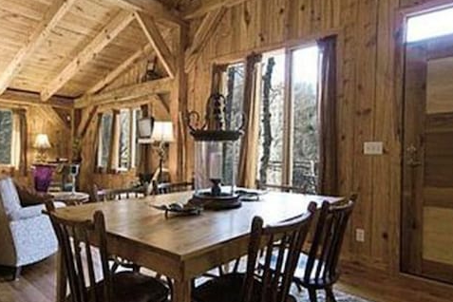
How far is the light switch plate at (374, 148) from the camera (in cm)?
352.7
